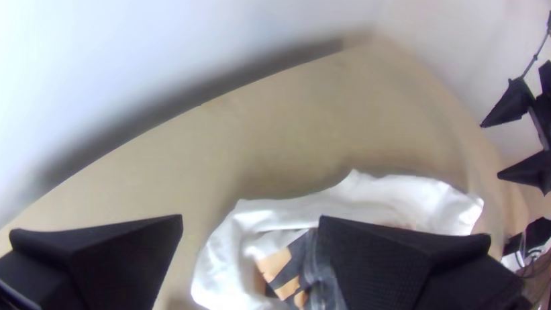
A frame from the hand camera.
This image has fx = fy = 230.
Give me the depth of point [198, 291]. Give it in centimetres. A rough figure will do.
The depth is 21 cm.
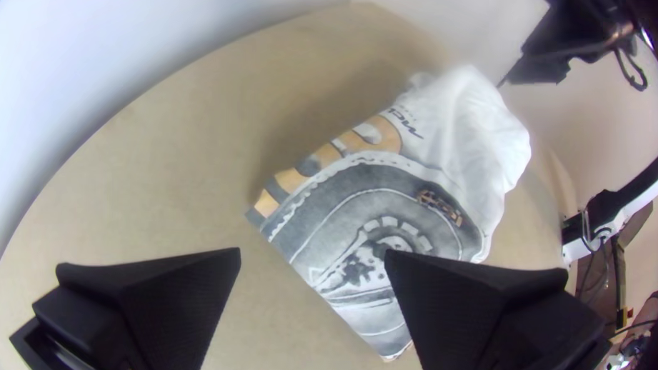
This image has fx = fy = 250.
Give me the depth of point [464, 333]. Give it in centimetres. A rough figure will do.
The depth is 5 cm.
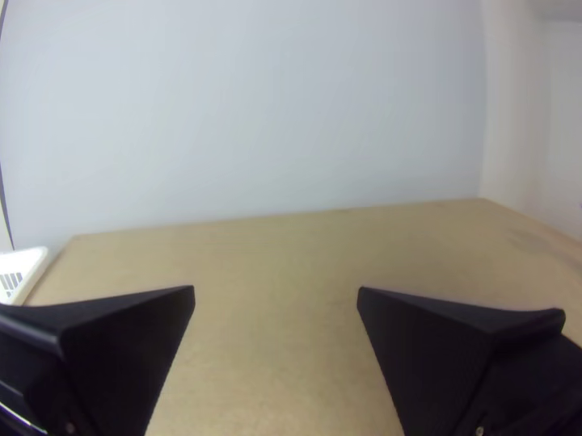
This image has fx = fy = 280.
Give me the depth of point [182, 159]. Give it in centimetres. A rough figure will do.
The depth is 67 cm.
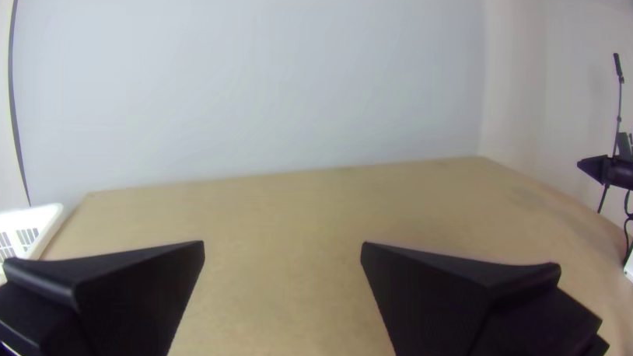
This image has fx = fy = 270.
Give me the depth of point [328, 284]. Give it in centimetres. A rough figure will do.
The depth is 26 cm.
